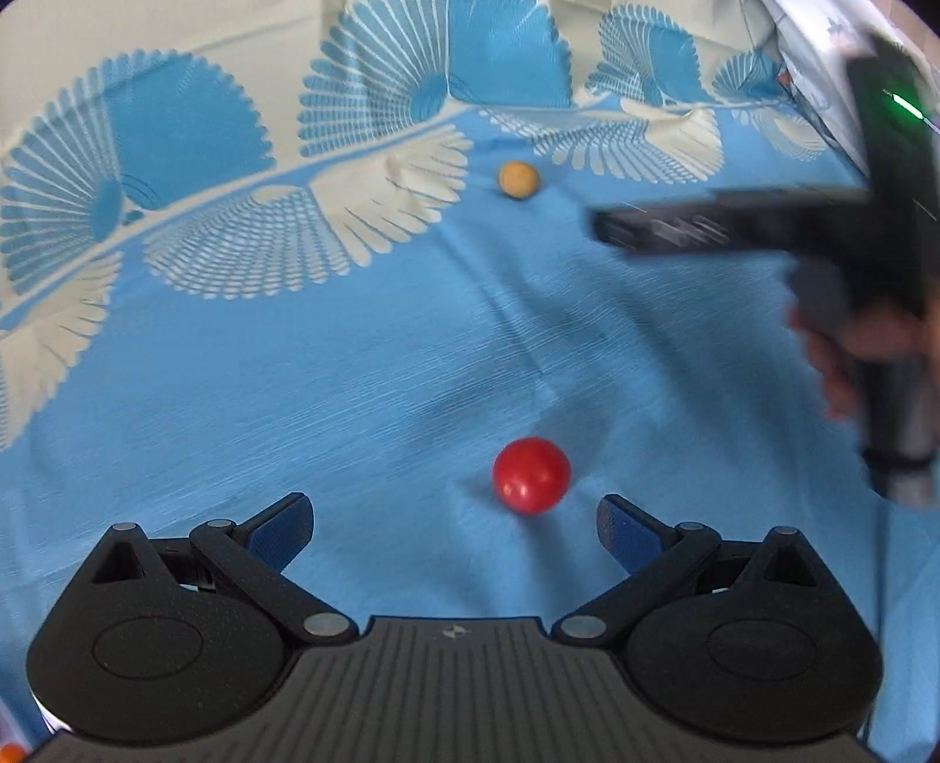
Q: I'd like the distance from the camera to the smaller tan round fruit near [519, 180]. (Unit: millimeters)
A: 265 millimeters
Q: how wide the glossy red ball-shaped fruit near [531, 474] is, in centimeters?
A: 3.0 centimeters
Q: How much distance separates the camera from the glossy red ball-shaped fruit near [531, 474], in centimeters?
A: 15.8 centimeters
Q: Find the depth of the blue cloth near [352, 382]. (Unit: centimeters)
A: 20.0 centimeters
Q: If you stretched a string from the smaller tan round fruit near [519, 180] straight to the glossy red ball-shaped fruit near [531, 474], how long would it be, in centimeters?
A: 20.3 centimeters
